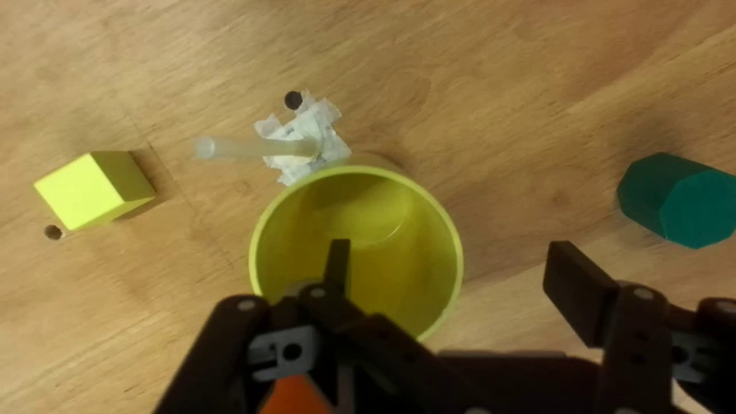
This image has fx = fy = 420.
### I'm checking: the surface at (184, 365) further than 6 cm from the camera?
Yep

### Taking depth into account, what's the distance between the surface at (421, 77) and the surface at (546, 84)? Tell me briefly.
I get 6.3 cm.

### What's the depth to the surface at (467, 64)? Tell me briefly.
The camera is 20.9 cm from the surface at (467, 64).

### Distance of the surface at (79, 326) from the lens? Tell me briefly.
About 26.2 cm from the camera.

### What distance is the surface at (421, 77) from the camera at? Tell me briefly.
21.2 cm from the camera.

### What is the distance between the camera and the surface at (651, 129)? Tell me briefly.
Depth: 21.8 cm.

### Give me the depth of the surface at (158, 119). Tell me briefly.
I'd estimate 22.1 cm.

